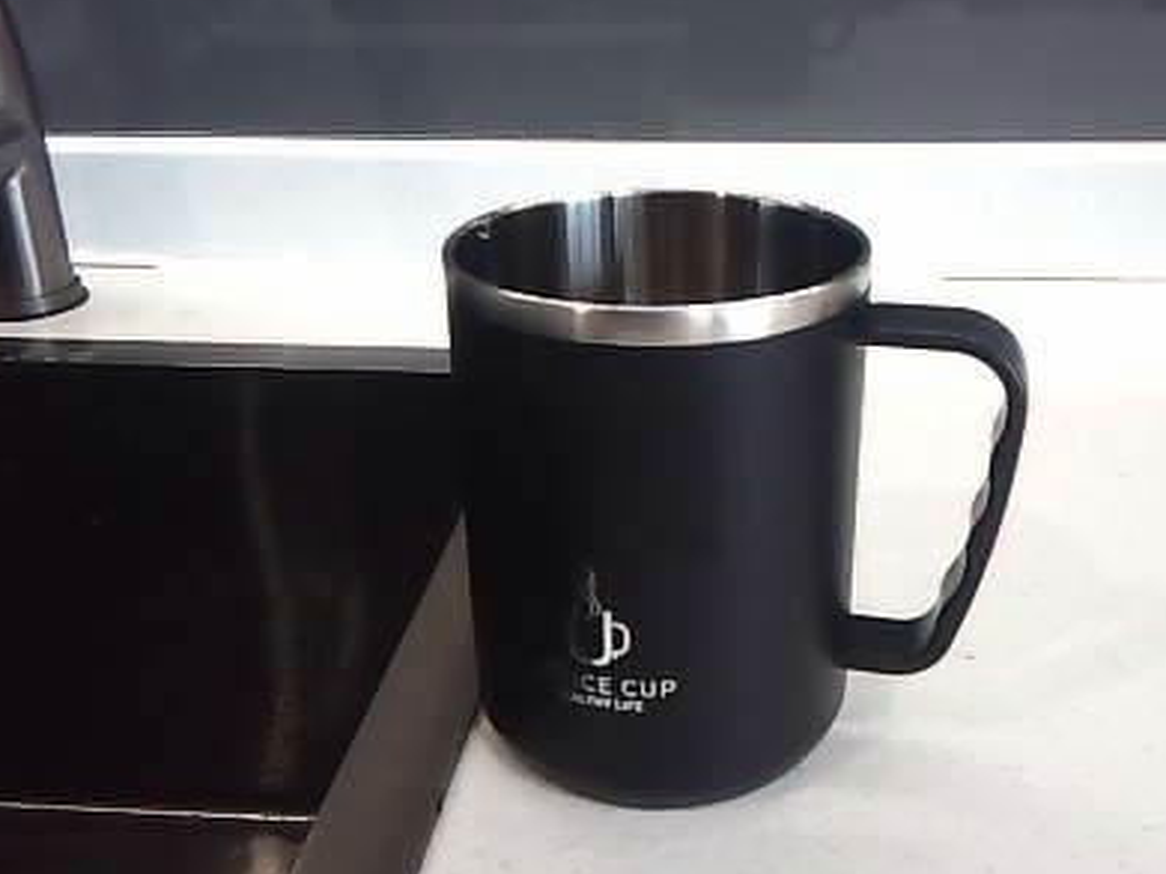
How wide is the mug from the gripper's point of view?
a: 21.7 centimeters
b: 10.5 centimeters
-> b
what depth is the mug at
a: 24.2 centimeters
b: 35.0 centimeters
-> a
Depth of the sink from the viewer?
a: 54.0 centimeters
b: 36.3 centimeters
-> a
